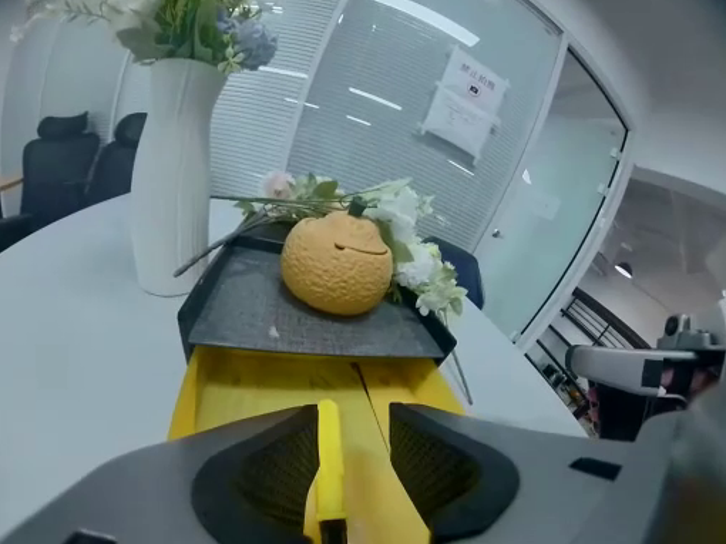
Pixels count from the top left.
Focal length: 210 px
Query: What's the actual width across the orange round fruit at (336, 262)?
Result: Approximately 8.5 cm
